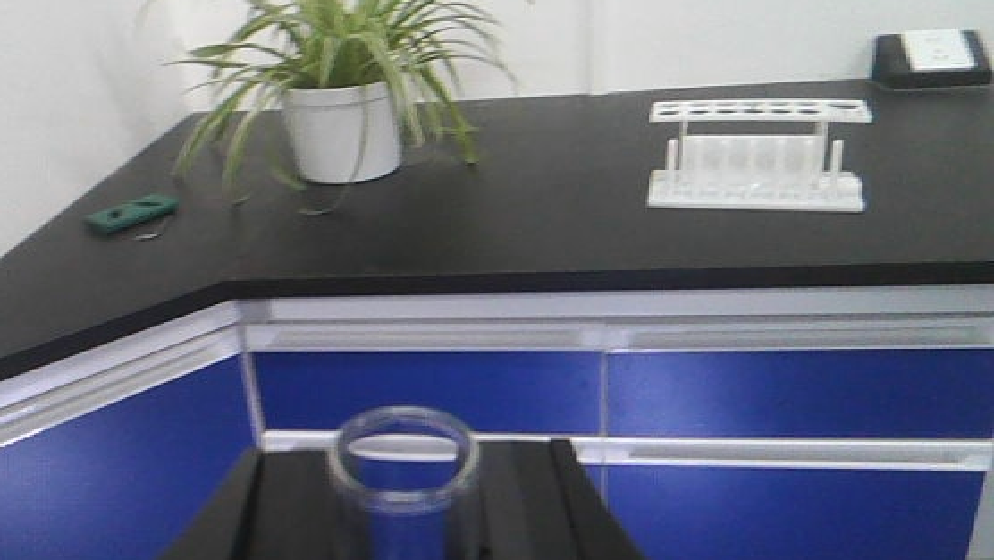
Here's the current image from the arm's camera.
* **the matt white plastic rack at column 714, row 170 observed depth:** 99 centimetres.
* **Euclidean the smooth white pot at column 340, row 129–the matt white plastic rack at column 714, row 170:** 45 centimetres.
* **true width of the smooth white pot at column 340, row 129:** 14 centimetres.
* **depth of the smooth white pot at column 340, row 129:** 112 centimetres.
